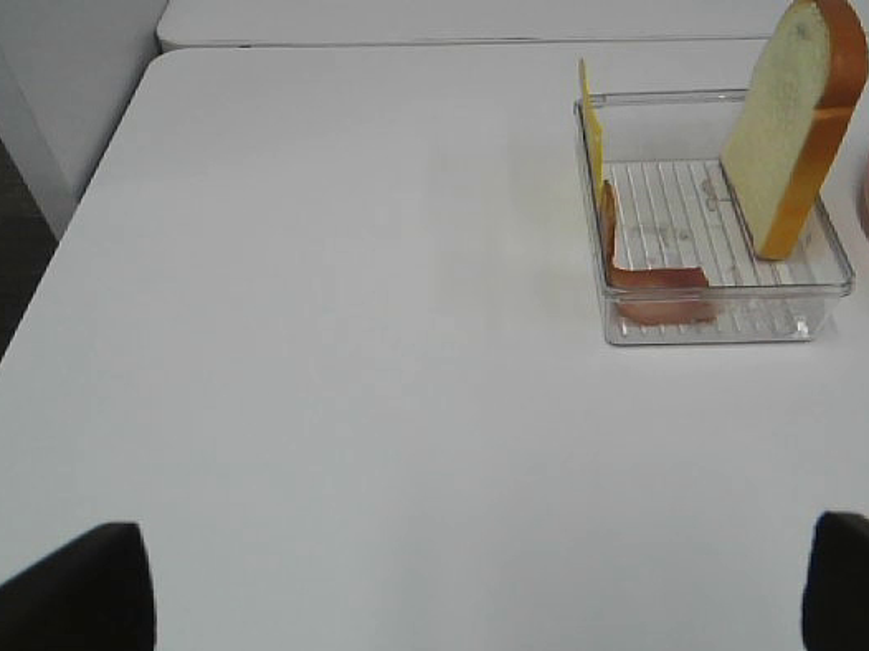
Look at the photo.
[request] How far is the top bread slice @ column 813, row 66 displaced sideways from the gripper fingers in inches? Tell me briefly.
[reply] Best guess: 7.3 in to the right.
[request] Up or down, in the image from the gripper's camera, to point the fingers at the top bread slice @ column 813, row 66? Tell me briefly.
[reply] Move up in the image.
